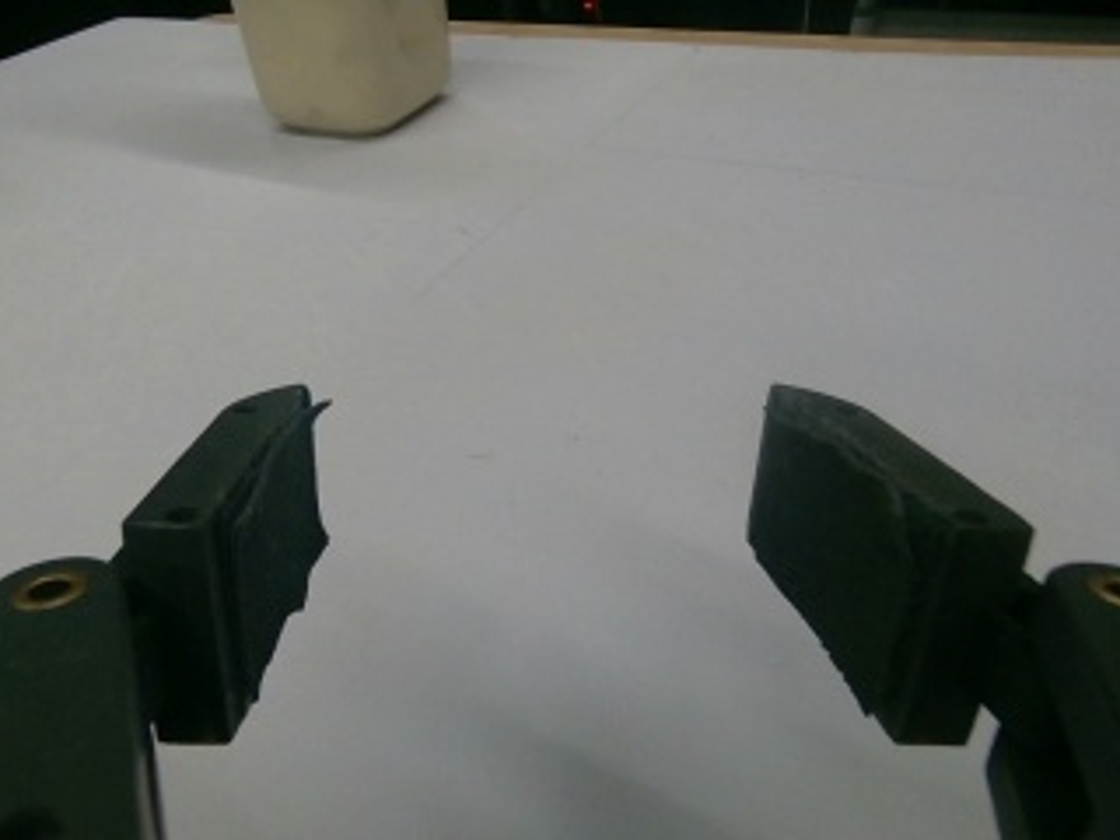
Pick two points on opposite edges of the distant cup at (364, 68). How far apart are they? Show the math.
Physical size ≈ 9.4 cm
Edge pixels: (253, 68), (449, 68)
Size in the image = 449 − 253 = 196 px
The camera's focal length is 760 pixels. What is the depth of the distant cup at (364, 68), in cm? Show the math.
Depth = focal length × physical size ÷ size in the image = 760 × 9.4 ÷ 196 = 36.4 cm
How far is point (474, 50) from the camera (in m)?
0.45
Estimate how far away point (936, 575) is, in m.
0.07
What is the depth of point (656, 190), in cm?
28.9
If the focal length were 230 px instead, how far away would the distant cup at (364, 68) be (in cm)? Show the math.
Depth = focal length × physical size ÷ size in the image = 230 × 9.4 ÷ 196 = 11.0 cm
